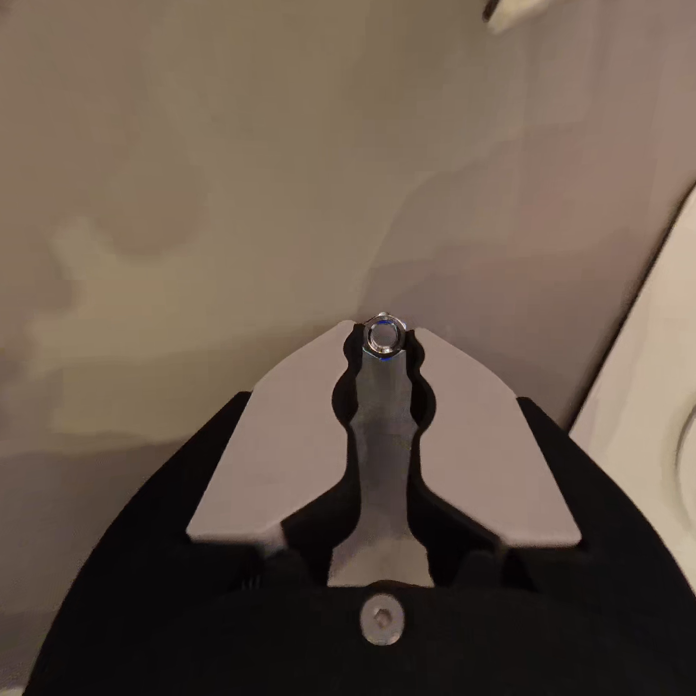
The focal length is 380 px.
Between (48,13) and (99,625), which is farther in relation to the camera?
(48,13)

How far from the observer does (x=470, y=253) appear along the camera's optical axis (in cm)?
15.7

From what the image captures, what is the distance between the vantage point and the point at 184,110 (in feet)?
0.535

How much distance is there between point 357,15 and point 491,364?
0.501 ft

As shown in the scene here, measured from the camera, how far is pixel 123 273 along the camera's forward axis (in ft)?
0.552

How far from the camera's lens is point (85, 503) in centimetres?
17.4

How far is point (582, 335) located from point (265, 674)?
16.2 centimetres

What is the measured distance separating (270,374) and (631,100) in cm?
18.2

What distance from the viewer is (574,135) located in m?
0.151

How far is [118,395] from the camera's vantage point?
0.560ft

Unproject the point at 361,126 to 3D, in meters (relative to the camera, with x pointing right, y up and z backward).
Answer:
(0.007, 0.091, -0.158)

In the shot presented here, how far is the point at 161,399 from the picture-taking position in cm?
17.0

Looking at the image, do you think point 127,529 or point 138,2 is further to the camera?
point 138,2

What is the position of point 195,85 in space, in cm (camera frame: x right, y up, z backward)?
(-6.0, 10.6, -16.2)

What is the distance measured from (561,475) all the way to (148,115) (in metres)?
0.194

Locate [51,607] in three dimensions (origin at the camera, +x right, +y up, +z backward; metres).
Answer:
(-0.127, -0.112, -0.176)

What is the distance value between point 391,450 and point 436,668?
0.119m

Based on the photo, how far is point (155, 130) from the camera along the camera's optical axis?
0.539 feet

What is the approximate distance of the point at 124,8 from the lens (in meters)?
0.163
